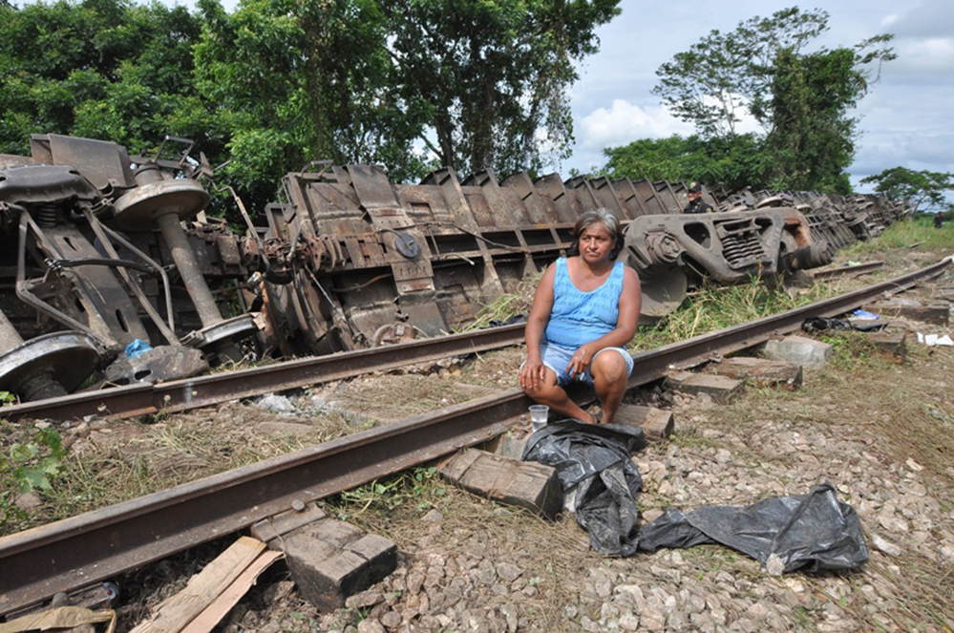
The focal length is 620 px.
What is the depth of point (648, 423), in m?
3.654
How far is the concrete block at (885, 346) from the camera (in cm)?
541.4
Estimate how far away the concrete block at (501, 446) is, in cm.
345.1
